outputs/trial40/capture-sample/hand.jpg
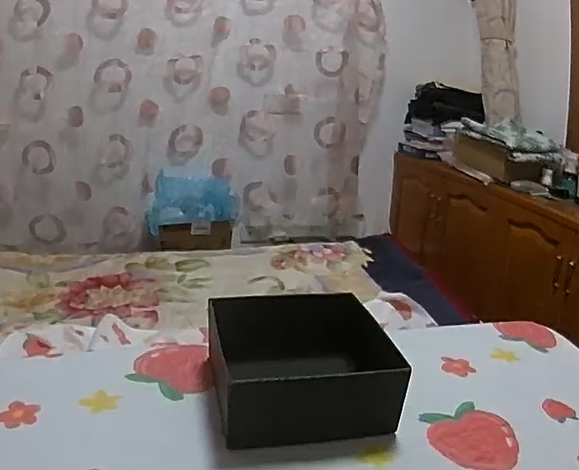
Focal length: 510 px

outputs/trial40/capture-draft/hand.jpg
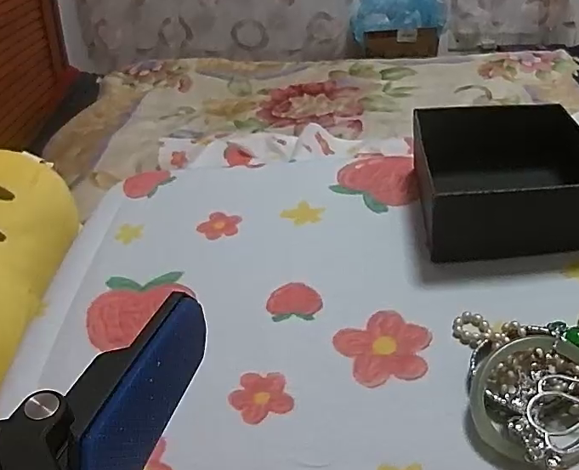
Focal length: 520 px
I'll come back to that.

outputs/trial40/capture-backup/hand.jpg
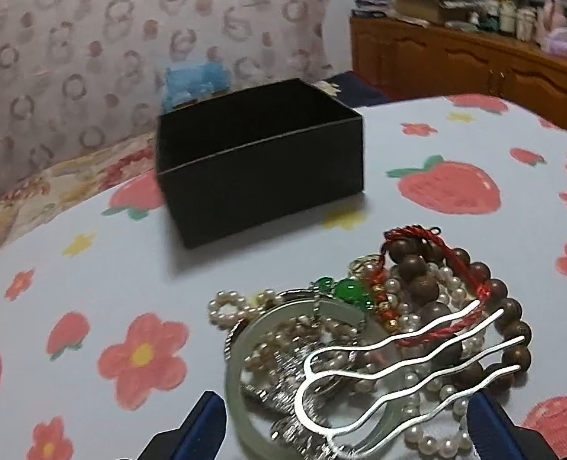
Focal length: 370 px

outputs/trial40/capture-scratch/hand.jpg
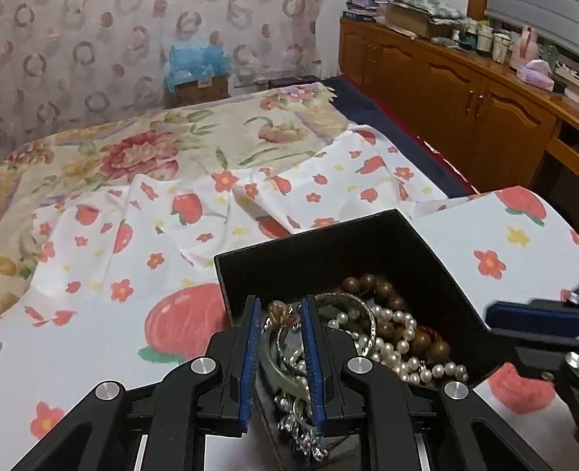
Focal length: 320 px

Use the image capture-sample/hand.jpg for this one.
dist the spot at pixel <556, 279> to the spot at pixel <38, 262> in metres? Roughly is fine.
1.6 m

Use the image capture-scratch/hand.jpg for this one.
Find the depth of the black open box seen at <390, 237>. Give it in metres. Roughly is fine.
0.2 m

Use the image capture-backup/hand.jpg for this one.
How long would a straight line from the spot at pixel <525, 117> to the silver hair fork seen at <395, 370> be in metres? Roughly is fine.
0.4 m

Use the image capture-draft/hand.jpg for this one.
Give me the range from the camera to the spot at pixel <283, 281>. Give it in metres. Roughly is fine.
0.4 m

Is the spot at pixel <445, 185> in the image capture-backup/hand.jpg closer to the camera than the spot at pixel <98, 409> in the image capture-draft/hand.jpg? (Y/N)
N

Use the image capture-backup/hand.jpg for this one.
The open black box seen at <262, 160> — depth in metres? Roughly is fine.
0.2 m

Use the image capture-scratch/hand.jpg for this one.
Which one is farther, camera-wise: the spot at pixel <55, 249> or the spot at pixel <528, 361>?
The spot at pixel <55, 249>

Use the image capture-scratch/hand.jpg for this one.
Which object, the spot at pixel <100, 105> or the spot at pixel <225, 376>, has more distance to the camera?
The spot at pixel <100, 105>

